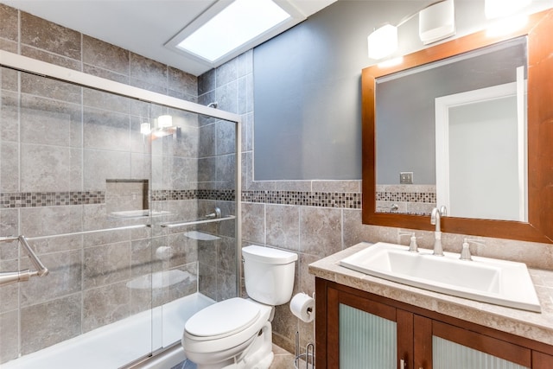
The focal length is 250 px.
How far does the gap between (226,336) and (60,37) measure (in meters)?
2.27

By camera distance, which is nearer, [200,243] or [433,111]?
[433,111]

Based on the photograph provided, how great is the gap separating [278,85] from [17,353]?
241 centimetres

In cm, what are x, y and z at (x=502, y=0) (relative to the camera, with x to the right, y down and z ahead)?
(92, -75, 101)

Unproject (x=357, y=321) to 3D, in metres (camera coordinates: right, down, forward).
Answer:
(0.31, 0.53, 0.95)

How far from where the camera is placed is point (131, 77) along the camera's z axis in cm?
209

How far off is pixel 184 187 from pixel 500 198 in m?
2.01

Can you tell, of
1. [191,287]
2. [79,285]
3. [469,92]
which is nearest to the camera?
[469,92]

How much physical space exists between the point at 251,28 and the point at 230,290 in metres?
2.09

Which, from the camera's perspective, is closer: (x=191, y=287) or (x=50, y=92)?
(x=50, y=92)

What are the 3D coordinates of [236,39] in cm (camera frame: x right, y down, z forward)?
(-31, -113, 192)

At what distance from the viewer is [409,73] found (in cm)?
127

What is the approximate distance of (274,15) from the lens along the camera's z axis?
167 cm

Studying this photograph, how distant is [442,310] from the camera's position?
73 centimetres

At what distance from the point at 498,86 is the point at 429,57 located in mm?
318

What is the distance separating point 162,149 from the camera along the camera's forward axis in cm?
195

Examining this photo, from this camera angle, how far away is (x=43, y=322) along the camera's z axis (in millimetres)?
1610

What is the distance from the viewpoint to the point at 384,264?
3.88 feet

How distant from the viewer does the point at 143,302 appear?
1.92 meters

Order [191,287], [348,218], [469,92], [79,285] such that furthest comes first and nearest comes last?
[191,287] > [79,285] > [348,218] > [469,92]

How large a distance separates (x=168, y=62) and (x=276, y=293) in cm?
218

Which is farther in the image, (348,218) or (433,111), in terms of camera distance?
(348,218)

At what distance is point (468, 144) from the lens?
1115 millimetres
